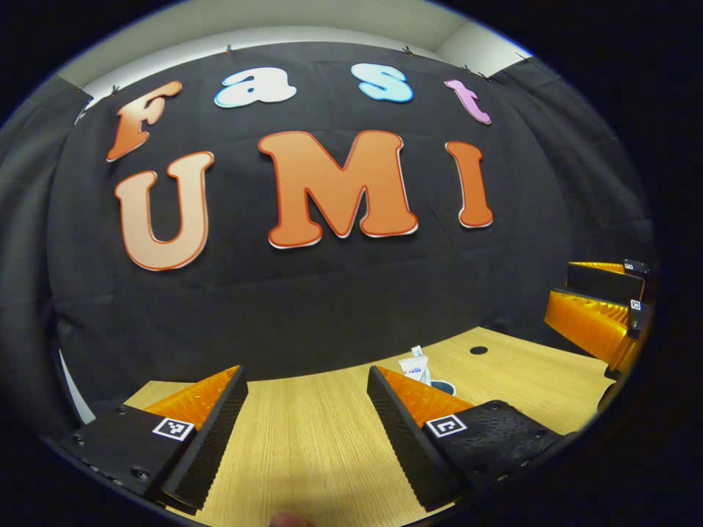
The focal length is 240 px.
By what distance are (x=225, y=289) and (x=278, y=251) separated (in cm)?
17.5

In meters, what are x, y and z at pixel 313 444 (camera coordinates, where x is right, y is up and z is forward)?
(-0.051, -0.428, 0.345)

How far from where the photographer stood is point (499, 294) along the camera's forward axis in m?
0.816

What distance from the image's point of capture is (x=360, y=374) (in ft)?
2.156

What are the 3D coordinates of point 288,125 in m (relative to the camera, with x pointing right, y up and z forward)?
(-0.152, 0.437, 0.528)

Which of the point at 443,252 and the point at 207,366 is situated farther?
the point at 443,252

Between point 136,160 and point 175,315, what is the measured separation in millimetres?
537

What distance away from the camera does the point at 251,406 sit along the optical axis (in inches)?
18.93

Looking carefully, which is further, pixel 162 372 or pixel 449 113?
pixel 449 113

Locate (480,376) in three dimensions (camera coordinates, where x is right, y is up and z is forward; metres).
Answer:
(0.385, -0.347, 0.516)

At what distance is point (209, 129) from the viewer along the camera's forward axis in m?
0.460

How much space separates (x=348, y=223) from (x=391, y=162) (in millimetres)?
256

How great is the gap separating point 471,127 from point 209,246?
3.521 feet

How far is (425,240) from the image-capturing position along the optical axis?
0.679 m

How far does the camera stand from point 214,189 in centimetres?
48.8

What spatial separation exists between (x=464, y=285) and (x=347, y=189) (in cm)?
52.5

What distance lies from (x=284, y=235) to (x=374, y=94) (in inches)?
25.29

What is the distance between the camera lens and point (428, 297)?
2.293 feet

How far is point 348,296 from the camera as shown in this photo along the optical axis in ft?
2.009

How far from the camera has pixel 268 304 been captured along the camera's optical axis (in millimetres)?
551
